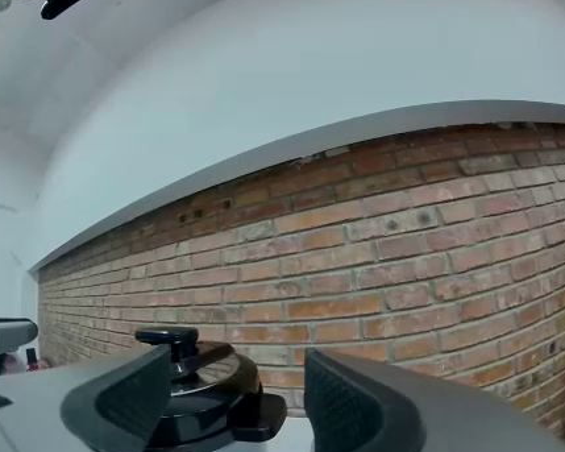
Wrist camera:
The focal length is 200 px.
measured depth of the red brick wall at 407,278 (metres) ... 0.449
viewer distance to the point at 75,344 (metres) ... 0.681
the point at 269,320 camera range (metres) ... 0.492
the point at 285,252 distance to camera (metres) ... 0.542
